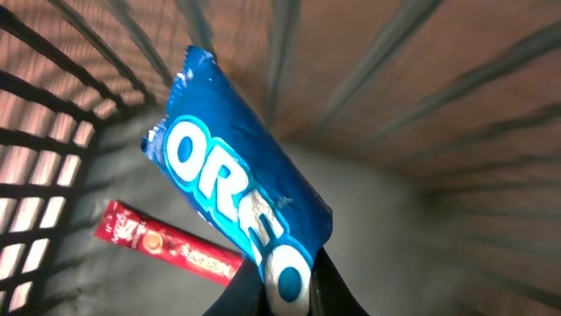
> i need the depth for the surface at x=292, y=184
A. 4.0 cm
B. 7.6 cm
B
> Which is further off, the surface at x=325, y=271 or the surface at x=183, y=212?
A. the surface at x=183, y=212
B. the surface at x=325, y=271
A
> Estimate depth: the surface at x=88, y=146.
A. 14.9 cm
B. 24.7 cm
B
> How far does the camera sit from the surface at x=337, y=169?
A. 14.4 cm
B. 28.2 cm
B
